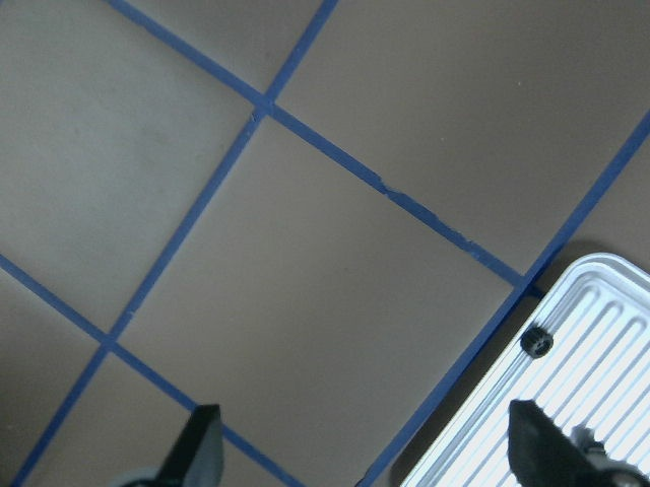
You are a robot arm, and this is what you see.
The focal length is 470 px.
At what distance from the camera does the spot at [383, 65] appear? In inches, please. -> 13.8
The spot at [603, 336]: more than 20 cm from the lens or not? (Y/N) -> Y
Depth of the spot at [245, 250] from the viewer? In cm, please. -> 38.1
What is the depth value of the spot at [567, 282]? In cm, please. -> 34.6
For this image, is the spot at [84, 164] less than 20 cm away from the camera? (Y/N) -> N
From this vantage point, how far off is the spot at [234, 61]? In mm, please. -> 366
